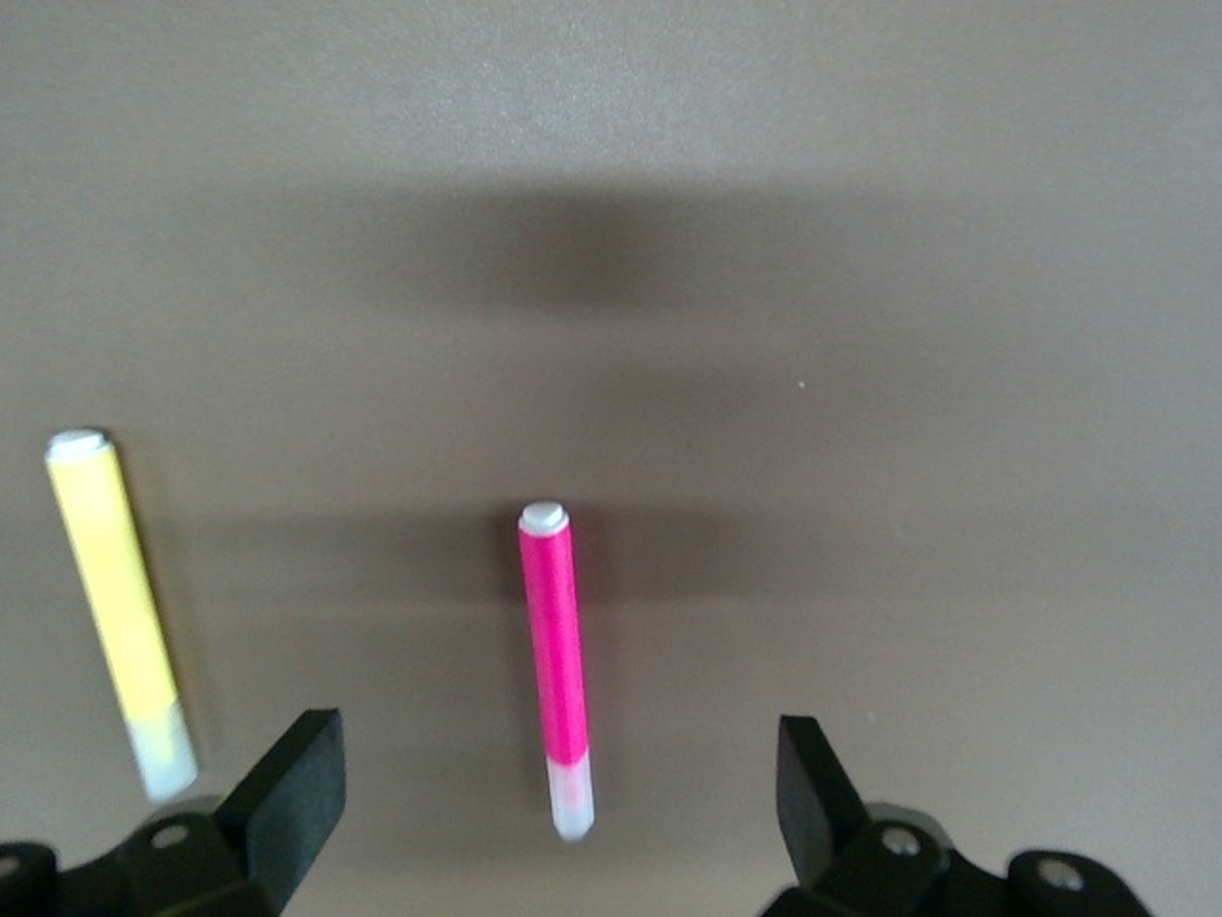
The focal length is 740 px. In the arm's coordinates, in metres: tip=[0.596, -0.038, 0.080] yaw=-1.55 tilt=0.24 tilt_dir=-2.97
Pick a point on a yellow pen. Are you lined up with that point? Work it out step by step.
Yellow pen: pixel (83, 459)
Where the gripper would land: (569, 566)
Offset right in the picture ≈ -0.143 m
Offset up in the picture ≈ 0.041 m
Picture right, in the arm's axes = (cos(yaw), sin(yaw)) = (cos(-1.55), sin(-1.55)) = (0.021, -1.000)
Picture up, in the arm's axes = (-sin(yaw), cos(yaw)) = (1.000, 0.021)
Move = offset right · picture right + offset up · picture up = -0.143 · (0.021, -1.000) + 0.041 · (1.000, 0.021) = (0.038, 0.144) m
New position = tip + move = (0.596, -0.038) + (0.038, 0.144) = (0.634, 0.106) m
Length of the move = √(0.038² + 0.144²) = 0.149 m
Lined up (within 0.02 m)? 0.149 ≥ 0.02, so no
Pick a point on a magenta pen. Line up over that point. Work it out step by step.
Magenta pen: pixel (545, 535)
Where the gripper would land: (569, 566)
Offset right in the picture ≈ -0.008 m
Offset up in the picture ≈ 0.013 m
Picture right, in the arm's axes = (cos(yaw), sin(yaw)) = (cos(-1.55), sin(-1.55)) = (0.021, -1.000)
Picture up, in the arm's axes = (-sin(yaw), cos(yaw)) = (1.000, 0.021)
Move = offset right · picture right + offset up · picture up = -0.008 · (0.021, -1.000) + 0.013 · (1.000, 0.021) = (0.013, 0.008) m
New position = tip + move = (0.596, -0.038) + (0.013, 0.008) = (0.609, -0.030) m
Length of the move = √(0.013² + 0.008²) = 0.015 m
Already lined up (within 0.02 m)? 0.015 < 0.02, so yes
